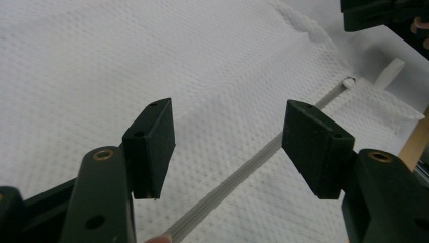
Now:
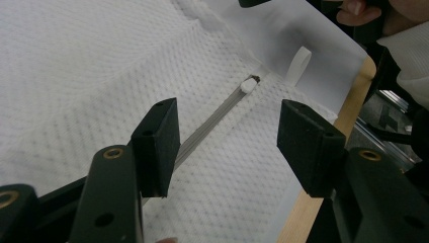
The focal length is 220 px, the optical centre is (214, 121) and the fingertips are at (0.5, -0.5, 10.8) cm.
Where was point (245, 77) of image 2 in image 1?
[344, 77]
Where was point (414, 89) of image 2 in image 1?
out of view
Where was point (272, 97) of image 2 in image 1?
[366, 95]
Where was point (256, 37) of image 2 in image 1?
[348, 51]
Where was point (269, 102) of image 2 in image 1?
[364, 98]
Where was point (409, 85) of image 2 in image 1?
out of view
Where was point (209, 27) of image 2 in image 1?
[315, 39]
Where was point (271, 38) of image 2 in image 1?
[358, 55]
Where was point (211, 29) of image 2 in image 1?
[316, 41]
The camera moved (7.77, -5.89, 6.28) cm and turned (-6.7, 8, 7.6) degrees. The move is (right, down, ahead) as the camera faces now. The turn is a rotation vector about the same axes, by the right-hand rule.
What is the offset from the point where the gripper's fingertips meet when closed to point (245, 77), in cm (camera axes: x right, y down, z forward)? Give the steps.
Match in image 1: (344, 77)
Lens distortion: small
Corrected for the turn = (344, 77) rotated by (6.7, -8, -7.6) degrees = (301, 39)
Disparity in x = 301 − 245 = 56 px
Pixels from centre = 301 − 214 = 87 px
Depth = (focal length × move right − pixels from centre × move ahead) / disparity = (220 × 7.77 − 87 × 6.28) / 56 = (1709.4 − 546.36) / 56 = 1163.04 / 56 = 20.8 cm
Right of the camera = (x − centre x) × depth / focal length = (245 − 214) × 20.8 / 220 = 2.9 cm
Down from the camera = (y − centre y) × depth / focal length = (77 − 121) × 20.8 / 220 = -4.2 cm
Offset = (right, down, depth) − fingertips = (2.9, -4.2, 20.8) − (0.5, -0.5, 10.8) = (2.4, -3.7, 10.0) cm
Would closing now pinch that exact spot? no
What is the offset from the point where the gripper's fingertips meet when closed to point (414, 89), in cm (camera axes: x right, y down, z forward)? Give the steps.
Match in image 1: out of view, so can't triangulate
Depth by eye ≈ 22.4 cm
Right of the camera = (x − centre x) × depth / focal length = (414 − 214) × 22.4 / 220 = 20.4 cm
Down from the camera = (y − centre y) × depth / focal length = (89 − 121) × 22.4 / 220 = -3.3 cm
Offset = (right, down, depth) − fingertips = (20.4, -3.3, 22.4) − (0.5, -0.5, 10.8) = (19.9, -2.8, 11.6) cm
Would closing now pinch that exact spot? no
